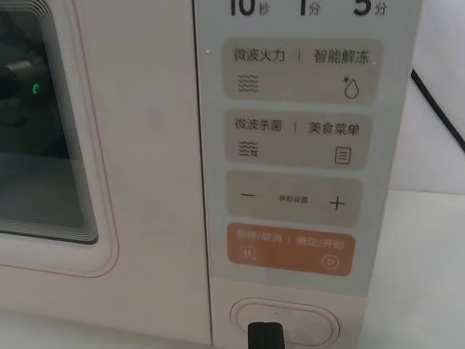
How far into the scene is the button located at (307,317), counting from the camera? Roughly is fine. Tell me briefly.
Looking through the camera, the button located at (307,317) is about 19 centimetres away.
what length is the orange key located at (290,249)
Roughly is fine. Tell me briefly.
The maximum extent of the orange key located at (290,249) is roughly 6 centimetres.
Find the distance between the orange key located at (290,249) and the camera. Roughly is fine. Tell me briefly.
The z-distance from the camera to the orange key located at (290,249) is 17 centimetres.
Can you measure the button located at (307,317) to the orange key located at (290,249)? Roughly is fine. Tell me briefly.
From the button located at (307,317) to the orange key located at (290,249) it is 4 centimetres.
